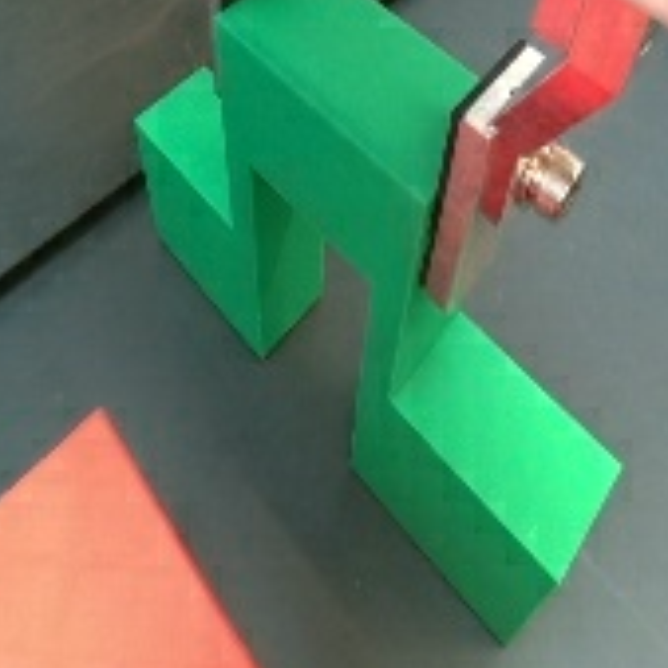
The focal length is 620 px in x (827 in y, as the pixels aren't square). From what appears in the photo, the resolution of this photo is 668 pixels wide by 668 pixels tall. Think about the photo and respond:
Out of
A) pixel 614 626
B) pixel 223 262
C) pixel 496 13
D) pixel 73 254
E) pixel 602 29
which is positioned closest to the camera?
pixel 602 29

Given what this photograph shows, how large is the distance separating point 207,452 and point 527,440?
9.9 centimetres

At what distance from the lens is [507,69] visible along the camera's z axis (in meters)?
0.11

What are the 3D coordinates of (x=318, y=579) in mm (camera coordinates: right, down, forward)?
(-5, 55, 188)

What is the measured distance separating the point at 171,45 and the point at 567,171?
184 millimetres

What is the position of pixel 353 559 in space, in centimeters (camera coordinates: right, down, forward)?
(0.6, 5.1, 19.1)

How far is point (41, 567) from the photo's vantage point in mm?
130

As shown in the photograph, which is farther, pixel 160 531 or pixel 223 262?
pixel 223 262

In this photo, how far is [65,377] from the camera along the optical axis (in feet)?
0.69

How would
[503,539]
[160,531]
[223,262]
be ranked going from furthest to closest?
[223,262] → [503,539] → [160,531]

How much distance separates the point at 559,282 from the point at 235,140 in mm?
135

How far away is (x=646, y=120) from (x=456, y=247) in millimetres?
201

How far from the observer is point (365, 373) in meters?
0.17

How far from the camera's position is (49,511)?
13.5 cm

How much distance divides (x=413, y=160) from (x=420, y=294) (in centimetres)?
2.8

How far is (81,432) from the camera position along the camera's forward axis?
143 mm

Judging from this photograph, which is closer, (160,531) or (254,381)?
(160,531)

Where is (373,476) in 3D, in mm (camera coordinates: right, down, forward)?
(12, 33, 195)

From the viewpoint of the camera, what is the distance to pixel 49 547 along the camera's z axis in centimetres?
13.2

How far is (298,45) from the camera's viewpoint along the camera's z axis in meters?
0.14

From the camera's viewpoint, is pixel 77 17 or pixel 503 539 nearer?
pixel 503 539

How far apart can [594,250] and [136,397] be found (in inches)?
7.00

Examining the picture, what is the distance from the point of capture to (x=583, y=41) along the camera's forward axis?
91 mm
